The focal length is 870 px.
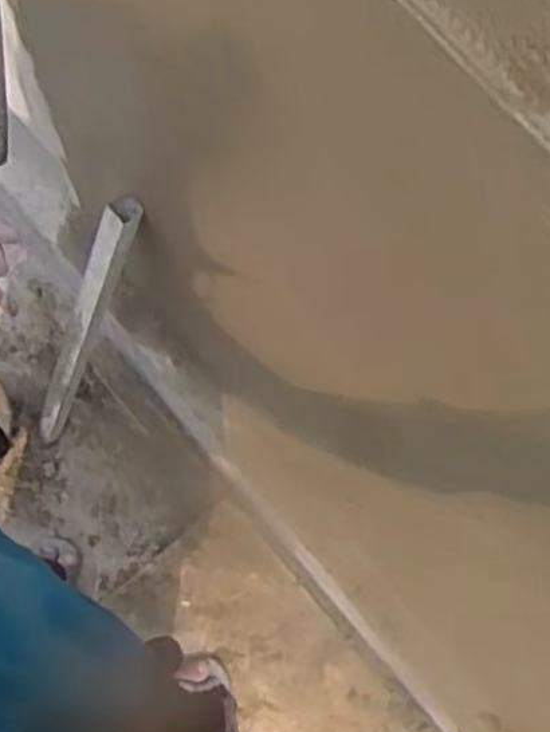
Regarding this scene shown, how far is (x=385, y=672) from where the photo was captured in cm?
127.7

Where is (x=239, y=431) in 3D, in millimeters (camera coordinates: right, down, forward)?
(-50, 91, 1199)

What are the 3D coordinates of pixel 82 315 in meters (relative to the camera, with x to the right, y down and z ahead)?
(-0.245, -0.063, 1.102)

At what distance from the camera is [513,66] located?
1.172ft

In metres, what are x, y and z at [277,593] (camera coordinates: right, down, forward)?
(0.002, 0.344, 1.304)

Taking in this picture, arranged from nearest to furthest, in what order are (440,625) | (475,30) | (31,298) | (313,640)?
(475,30), (440,625), (313,640), (31,298)

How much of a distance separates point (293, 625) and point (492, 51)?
1.067 m

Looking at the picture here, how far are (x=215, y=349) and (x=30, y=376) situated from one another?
1.585ft

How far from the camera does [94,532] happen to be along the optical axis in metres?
1.387

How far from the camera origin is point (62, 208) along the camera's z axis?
1269 millimetres

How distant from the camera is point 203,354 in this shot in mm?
1137

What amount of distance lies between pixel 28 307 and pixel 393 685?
85.4cm

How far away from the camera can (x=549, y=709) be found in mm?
1069

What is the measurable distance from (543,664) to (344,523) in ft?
0.972

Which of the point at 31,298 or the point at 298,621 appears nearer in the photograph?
the point at 298,621

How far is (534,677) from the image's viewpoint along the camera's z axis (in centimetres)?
107.6

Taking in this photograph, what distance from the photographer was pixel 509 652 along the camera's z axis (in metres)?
1.087

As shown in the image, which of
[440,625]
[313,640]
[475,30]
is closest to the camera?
[475,30]

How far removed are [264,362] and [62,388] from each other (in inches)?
17.45

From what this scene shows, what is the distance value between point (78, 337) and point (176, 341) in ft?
0.443

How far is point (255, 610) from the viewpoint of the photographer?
51.44 inches

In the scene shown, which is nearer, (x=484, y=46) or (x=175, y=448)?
(x=484, y=46)

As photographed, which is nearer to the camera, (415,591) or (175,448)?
(415,591)
